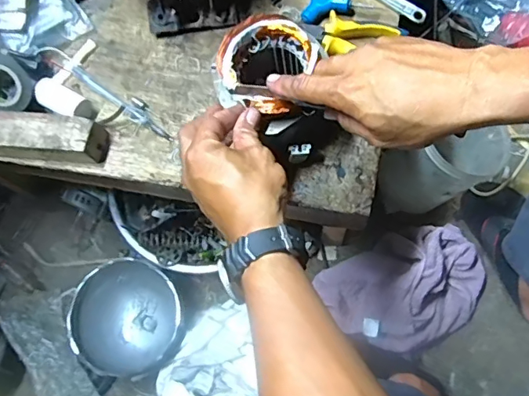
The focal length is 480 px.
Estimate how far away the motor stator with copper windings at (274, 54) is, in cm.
45.9
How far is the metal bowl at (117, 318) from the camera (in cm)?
76.8
